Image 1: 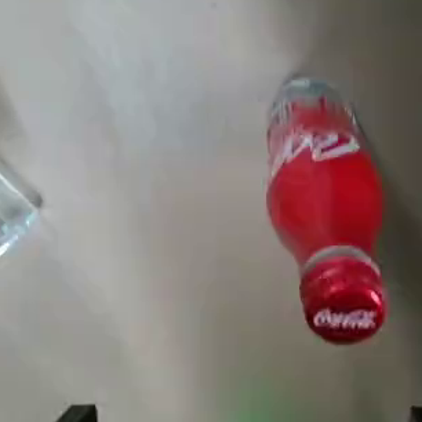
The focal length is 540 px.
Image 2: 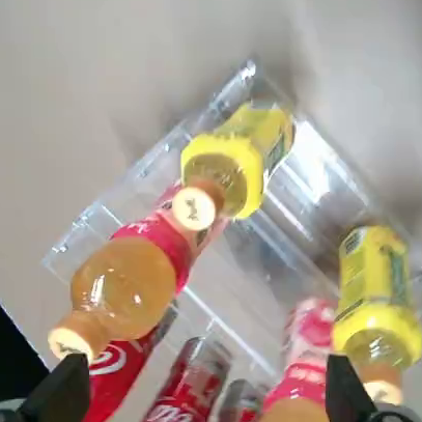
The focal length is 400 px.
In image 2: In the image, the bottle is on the left.
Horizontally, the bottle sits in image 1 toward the right.
